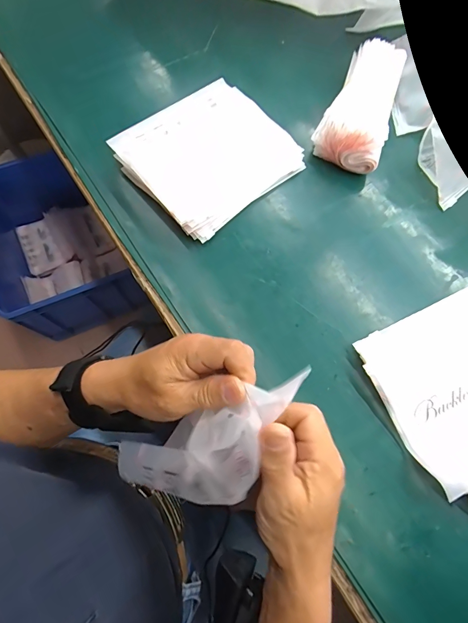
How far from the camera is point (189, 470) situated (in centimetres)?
26.4

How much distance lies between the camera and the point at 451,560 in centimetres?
32.8

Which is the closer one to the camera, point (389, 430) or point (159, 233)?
point (389, 430)

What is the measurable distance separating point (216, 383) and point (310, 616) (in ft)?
0.552

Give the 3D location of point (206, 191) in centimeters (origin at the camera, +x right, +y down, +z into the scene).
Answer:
(-3.5, -15.1, 43.9)

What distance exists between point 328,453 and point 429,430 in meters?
0.163

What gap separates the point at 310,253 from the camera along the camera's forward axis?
1.413 ft

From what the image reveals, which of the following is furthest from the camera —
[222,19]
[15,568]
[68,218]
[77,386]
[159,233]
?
[68,218]

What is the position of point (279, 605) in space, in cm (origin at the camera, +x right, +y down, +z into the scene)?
(3.3, 21.0, 24.9)

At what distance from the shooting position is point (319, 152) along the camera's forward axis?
476 mm

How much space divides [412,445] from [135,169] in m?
0.432

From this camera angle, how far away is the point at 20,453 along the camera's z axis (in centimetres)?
30.8

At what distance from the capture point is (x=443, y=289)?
42.2 centimetres

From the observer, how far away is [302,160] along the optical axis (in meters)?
0.470

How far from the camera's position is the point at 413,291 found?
1.374 ft

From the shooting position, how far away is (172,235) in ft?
1.411

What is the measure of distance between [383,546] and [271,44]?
27.52 inches

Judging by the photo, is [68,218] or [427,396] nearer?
[427,396]

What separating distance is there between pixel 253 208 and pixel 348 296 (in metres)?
0.164

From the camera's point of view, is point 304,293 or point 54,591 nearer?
point 54,591

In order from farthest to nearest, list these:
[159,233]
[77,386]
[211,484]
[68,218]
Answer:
[68,218] → [159,233] → [77,386] → [211,484]

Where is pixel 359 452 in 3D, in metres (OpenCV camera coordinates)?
(0.129, 0.146, 0.360)

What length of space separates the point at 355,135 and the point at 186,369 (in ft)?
1.186
